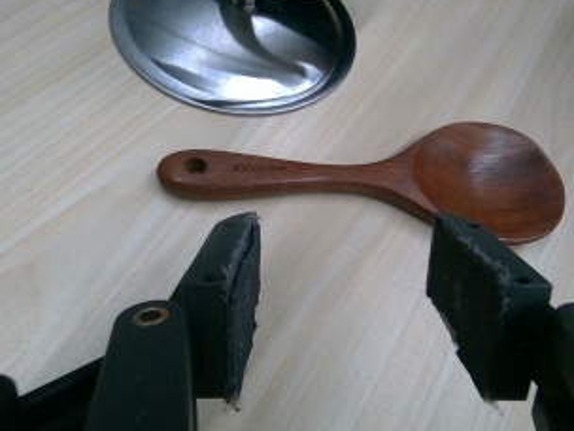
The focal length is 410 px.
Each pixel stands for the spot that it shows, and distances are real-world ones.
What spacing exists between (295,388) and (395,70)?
20.0 centimetres

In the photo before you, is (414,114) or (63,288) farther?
(414,114)

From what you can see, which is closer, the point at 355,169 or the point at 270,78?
the point at 355,169

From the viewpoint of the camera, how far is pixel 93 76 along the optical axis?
222 millimetres

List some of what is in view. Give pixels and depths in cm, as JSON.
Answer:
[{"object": "brown wooden spoon", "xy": [363, 171], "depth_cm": 20.4}]

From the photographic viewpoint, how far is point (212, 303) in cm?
7.4

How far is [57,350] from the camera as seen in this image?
16.1 cm

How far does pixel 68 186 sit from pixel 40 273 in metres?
0.042

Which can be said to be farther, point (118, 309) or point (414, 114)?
point (414, 114)

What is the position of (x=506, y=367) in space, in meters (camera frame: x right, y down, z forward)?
(0.041, 0.028, 0.073)

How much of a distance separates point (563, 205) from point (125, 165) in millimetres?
228

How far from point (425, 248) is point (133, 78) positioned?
179 millimetres

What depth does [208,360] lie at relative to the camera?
0.076 m

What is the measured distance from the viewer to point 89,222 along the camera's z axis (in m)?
0.186

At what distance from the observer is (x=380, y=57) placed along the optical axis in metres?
0.264

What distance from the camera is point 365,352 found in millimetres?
177

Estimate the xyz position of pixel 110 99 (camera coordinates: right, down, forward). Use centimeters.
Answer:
(-9.1, -6.0, 21.7)

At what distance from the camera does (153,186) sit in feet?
0.651
